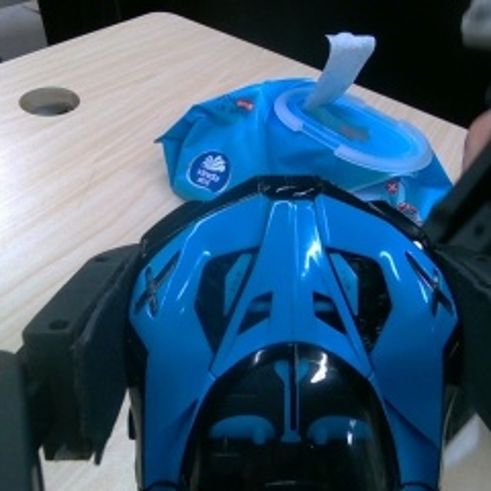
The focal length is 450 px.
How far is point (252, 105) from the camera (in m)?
0.282
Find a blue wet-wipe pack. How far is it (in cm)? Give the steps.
Position in the image: (250, 134)
Opposite edges: (169, 132), (436, 158)
Size in the image = √((436 − 169)² + (158 − 132)²) = 268 px
Real size ≈ 17.3 cm
Depth = focal length × real size / size in the image = 450 × 17.3 / 268 = 29.0 cm
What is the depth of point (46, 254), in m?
0.270
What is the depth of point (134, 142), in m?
0.360
